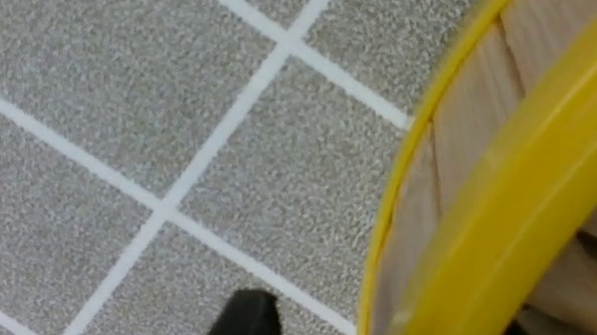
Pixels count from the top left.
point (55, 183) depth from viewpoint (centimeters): 16
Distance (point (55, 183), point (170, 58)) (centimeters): 3
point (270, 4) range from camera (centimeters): 15
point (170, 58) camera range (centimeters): 15
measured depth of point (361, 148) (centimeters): 15
